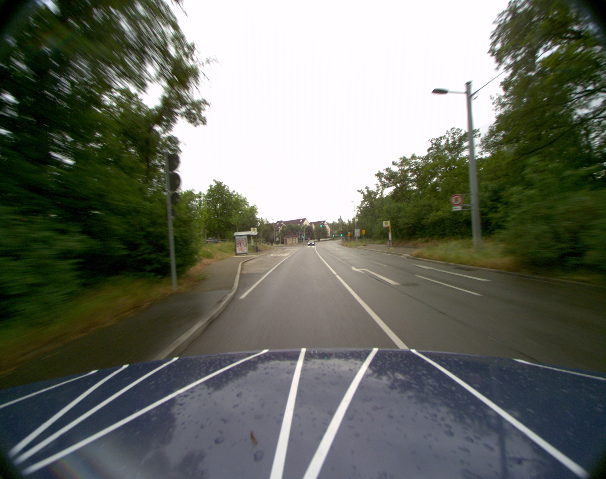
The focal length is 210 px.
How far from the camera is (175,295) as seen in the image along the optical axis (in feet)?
21.1

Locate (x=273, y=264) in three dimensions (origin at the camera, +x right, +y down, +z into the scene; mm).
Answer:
(-2197, 1632, 15247)

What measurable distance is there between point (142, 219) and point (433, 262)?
14.0m

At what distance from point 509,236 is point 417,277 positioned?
3.32 metres

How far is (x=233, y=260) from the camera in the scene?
18.4m

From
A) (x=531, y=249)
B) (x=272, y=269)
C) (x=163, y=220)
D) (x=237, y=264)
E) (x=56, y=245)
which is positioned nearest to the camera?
(x=56, y=245)

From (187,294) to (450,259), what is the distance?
12.3 m

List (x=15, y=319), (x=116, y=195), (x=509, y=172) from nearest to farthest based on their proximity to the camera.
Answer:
(x=15, y=319) → (x=116, y=195) → (x=509, y=172)

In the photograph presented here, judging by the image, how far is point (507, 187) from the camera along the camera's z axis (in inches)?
658

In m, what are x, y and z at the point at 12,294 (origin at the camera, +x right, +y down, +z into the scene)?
(-4.20, 0.75, 3.07)

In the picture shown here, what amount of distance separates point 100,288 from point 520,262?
12822mm

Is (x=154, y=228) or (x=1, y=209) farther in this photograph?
(x=154, y=228)

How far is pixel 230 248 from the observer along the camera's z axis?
2665cm

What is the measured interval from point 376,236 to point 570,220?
1669 inches

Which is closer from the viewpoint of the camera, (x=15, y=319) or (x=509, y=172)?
(x=15, y=319)

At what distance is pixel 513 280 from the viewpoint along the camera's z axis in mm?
7345

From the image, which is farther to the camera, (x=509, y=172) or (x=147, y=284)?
(x=509, y=172)

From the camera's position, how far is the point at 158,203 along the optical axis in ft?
28.6

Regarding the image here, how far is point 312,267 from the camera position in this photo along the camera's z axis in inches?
506

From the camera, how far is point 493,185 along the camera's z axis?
16.8 metres

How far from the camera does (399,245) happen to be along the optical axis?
30220mm

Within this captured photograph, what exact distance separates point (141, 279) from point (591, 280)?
13.3 meters

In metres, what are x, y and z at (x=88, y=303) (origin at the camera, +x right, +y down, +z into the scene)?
(-4.39, 1.26, 4.33)
